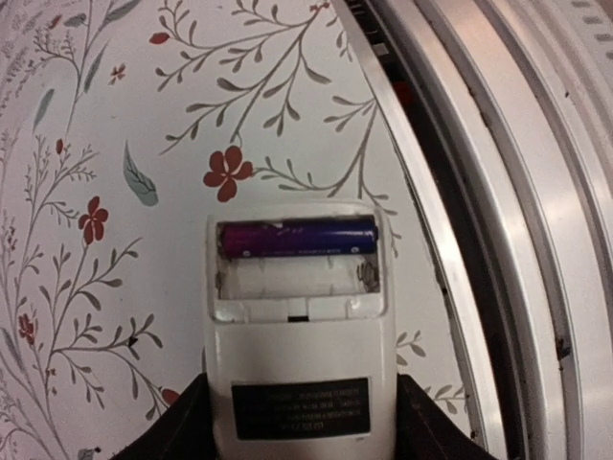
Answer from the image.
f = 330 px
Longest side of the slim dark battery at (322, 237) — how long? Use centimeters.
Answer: Around 4.3 centimeters.
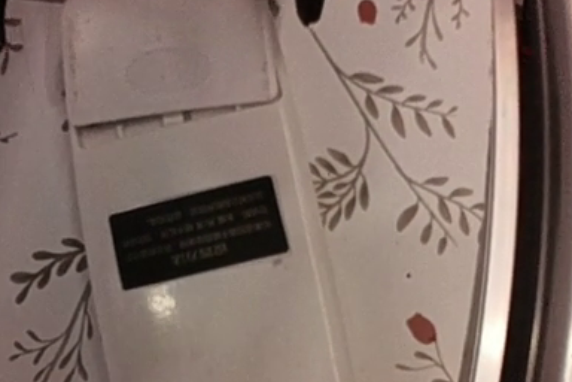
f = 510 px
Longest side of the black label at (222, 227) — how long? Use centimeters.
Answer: Around 3.6 centimeters.
